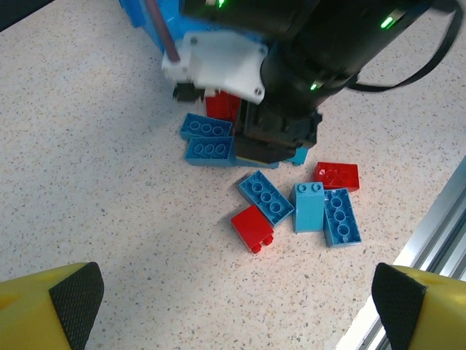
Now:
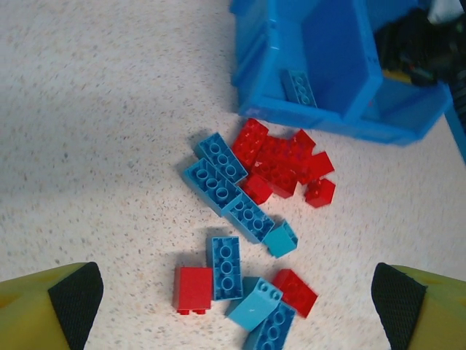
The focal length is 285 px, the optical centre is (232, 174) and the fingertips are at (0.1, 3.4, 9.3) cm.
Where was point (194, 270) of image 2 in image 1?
[241, 214]
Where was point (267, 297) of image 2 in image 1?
[310, 192]
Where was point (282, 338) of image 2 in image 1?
[350, 215]
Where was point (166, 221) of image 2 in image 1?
[201, 200]
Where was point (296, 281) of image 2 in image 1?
[330, 167]
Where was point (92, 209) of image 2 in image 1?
[145, 231]
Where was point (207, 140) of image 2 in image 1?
[185, 124]
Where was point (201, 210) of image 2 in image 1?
[220, 175]
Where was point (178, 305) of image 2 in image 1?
[247, 245]
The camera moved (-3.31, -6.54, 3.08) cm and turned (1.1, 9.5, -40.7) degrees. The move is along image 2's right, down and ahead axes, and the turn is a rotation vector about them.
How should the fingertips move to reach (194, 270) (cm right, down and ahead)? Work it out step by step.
In image 1: (241, 214)
Lens distortion: small
With the camera's turn undone = (241, 214) rotated by (-1.1, -9.5, 40.7) degrees = (167, 200)
Shift in y = 200 - 270 = -70 px
Pixels from centre = 200 - 174 = 26 px
Depth = (focal length · move down - pixels from centre · move ahead) / shift = (285 · (-6.54) - 26 · 3.08) / (-70) = (-1863.9 - 80.08) / (-70) = -1943.98 / (-70) = 27.8 cm
Right of the camera = (x - centre x) · depth / focal length = (194 - 232) · 27.8 / 285 = -3.7 cm
Down from the camera = (y - centre y) · depth / focal length = (270 - 174) · 27.8 / 285 = 9.4 cm
From the fingertips = (right, down, depth) - fingertips = (-3.7, 9.4, 27.8) - (0.1, 3.4, 9.3) = (-3.8, 6.0, 18.5) cm
Would the fingertips close on that exact spot? no
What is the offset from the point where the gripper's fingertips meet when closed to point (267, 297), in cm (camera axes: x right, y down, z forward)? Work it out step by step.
In image 1: (310, 192)
Lens distortion: small
With the camera's turn undone = (310, 192) rotated by (-1.1, -9.5, 40.7) degrees = (233, 226)
Shift in y = 226 - 297 = -71 px
Pixels from centre = 226 - 174 = 52 px
Depth = (focal length · move down - pixels from centre · move ahead) / shift = (285 · (-6.54) - 52 · 3.08) / (-71) = (-1863.9 - 160.16) / (-71) = -2024.06 / (-71) = 28.5 cm
Right of the camera = (x - centre x) · depth / focal length = (267 - 232) · 28.5 / 285 = 3.5 cm
Down from the camera = (y - centre y) · depth / focal length = (297 - 174) · 28.5 / 285 = 12.3 cm
From the fingertips = (right, down, depth) - fingertips = (3.5, 12.3, 28.5) - (0.1, 3.4, 9.3) = (3.4, 8.9, 19.2) cm
Would the fingertips close on that exact spot? no
